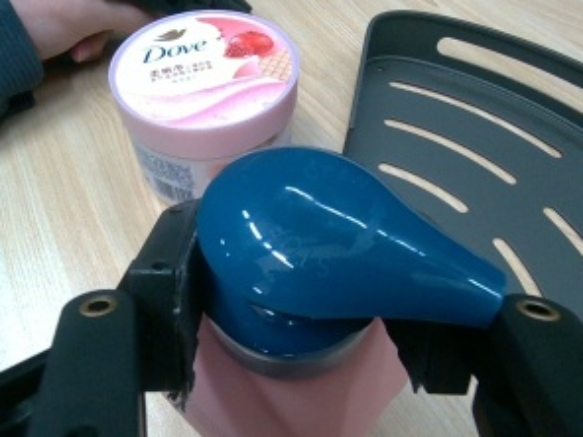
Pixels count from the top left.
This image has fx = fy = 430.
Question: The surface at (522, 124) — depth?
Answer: 296 millimetres.

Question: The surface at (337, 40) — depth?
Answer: 345 millimetres.

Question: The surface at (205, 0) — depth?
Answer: 283 millimetres.

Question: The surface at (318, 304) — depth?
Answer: 75 millimetres.

